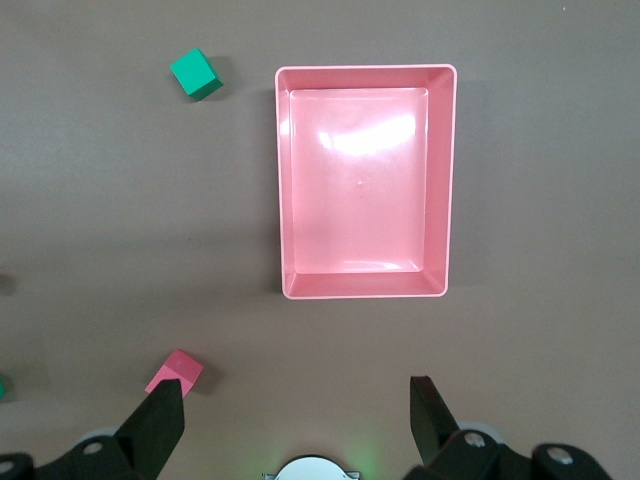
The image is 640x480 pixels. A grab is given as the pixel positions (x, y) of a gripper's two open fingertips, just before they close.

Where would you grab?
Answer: [[180, 88], [219, 63]]

